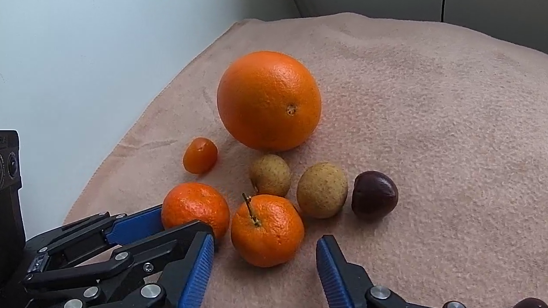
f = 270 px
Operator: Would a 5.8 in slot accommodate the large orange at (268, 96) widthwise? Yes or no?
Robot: Yes
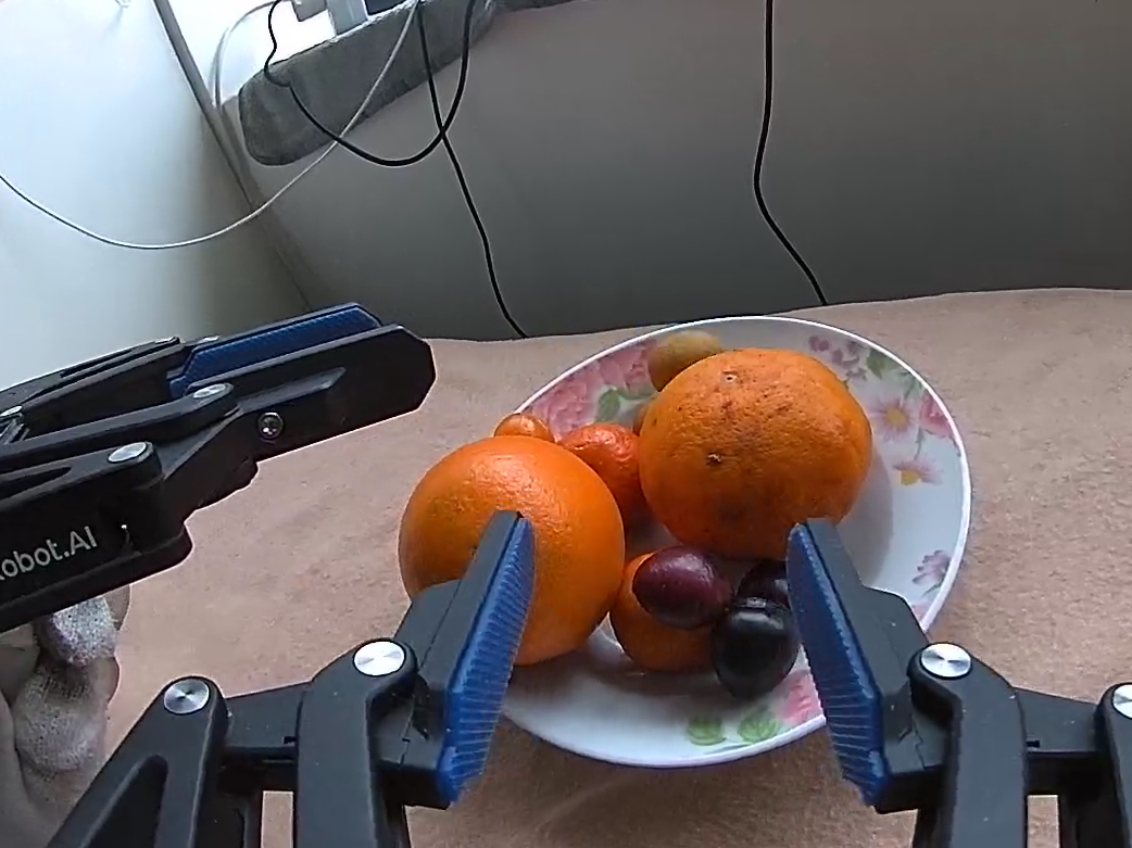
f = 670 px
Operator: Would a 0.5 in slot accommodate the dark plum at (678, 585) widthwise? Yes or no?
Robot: No
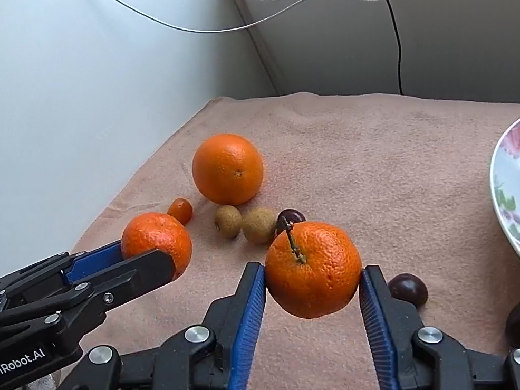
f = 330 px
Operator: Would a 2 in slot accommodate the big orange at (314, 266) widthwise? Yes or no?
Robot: Yes
